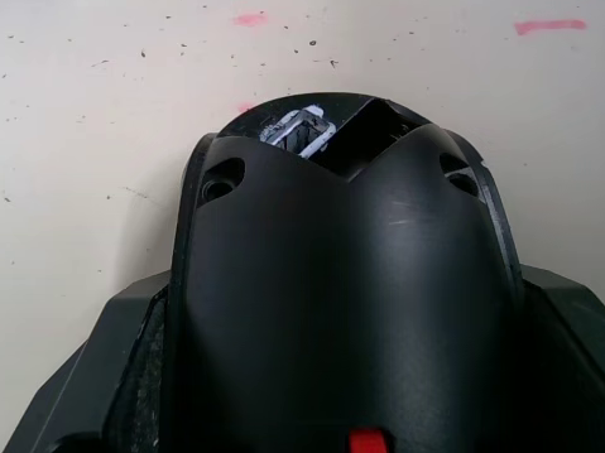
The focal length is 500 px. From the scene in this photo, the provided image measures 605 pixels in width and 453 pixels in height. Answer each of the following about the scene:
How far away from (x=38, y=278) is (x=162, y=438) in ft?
0.170

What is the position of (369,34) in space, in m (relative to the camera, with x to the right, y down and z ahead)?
(0.020, -0.057, 0.148)

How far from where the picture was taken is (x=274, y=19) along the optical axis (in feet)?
0.490

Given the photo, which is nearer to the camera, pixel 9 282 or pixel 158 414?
pixel 158 414

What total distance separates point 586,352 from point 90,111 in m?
0.121

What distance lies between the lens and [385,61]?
5.64 inches

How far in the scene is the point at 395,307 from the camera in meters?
0.076

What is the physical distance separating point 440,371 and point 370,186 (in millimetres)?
32

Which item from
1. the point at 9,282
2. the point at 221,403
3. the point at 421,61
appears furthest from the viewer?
the point at 421,61

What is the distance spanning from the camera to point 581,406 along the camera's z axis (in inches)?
2.61

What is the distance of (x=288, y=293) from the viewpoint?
0.077 m

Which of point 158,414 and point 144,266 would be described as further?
point 144,266

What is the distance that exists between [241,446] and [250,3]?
13.0 centimetres

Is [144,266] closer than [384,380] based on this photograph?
No

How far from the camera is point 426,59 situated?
14.4 cm

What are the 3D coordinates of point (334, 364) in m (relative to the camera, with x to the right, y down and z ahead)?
(0.005, 0.020, 0.073)

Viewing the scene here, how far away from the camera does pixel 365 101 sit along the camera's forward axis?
0.101 m

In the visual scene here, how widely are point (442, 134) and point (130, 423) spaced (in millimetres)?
75

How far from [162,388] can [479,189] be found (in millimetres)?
66

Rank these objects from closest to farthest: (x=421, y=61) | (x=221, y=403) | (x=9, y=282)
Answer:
(x=221, y=403), (x=9, y=282), (x=421, y=61)

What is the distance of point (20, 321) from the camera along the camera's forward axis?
98 millimetres

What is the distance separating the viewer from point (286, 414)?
7.0 centimetres

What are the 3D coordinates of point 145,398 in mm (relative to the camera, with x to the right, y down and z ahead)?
(-21, 24, 67)
